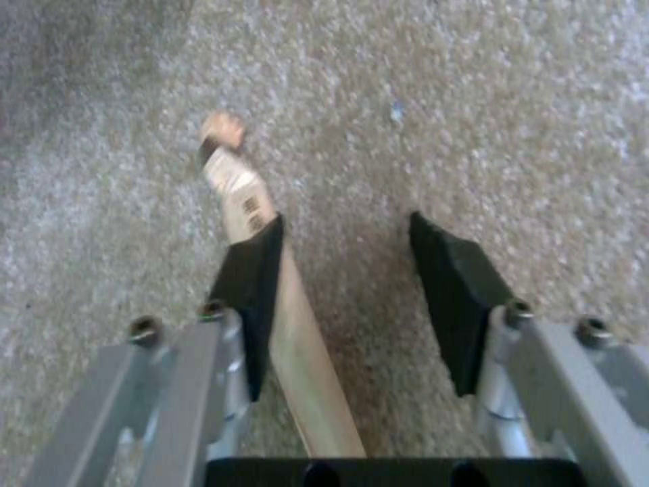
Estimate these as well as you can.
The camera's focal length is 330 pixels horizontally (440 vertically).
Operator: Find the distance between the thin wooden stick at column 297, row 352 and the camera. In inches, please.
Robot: Around 4.5 inches.
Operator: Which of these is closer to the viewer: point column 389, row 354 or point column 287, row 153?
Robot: Point column 389, row 354.
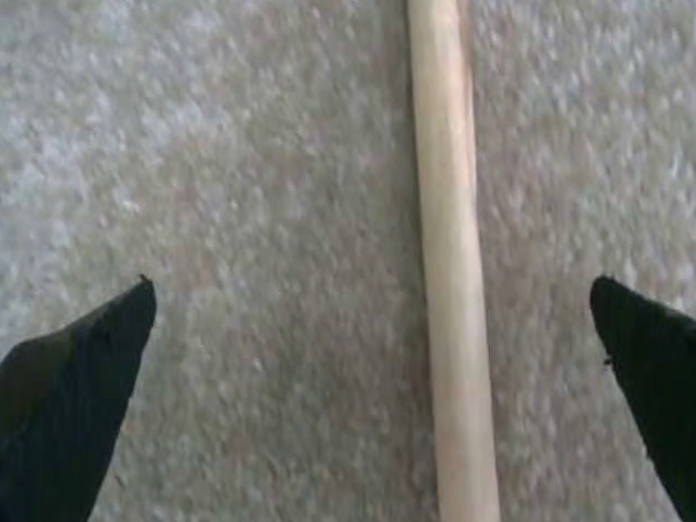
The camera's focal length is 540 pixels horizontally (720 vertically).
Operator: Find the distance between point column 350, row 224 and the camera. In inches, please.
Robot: Around 6.0 inches.
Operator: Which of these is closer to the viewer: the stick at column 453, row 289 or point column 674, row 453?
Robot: Point column 674, row 453.
